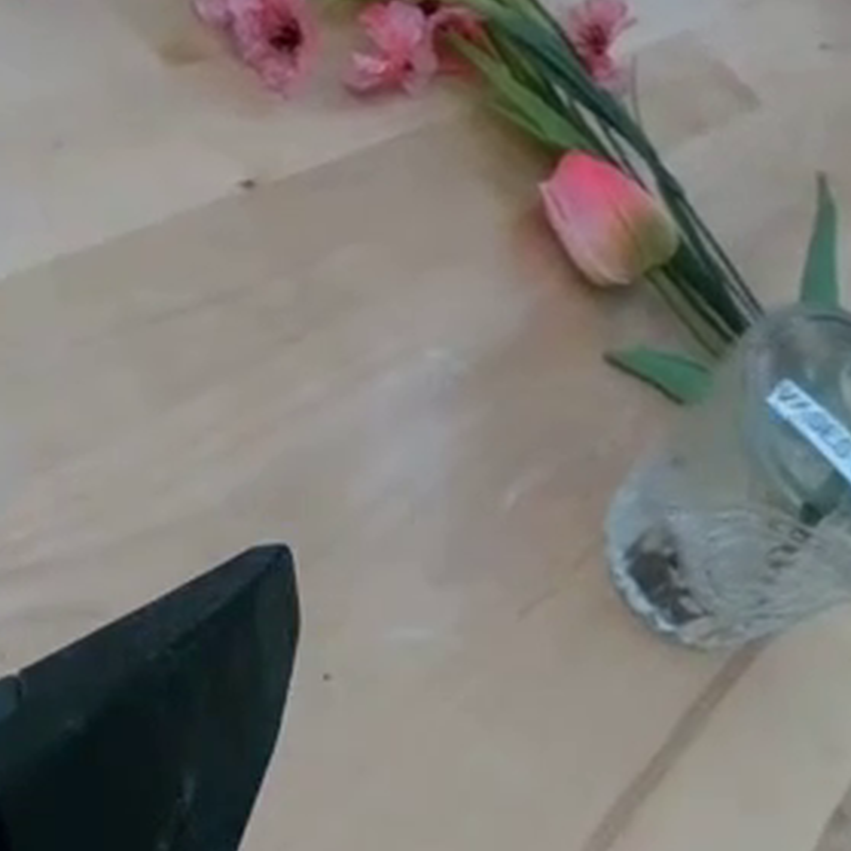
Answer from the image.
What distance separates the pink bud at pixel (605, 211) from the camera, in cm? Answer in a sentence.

The depth of the pink bud at pixel (605, 211) is 31.3 centimetres.

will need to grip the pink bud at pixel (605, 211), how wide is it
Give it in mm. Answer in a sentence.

Measured across, the pink bud at pixel (605, 211) comes to 44 millimetres.

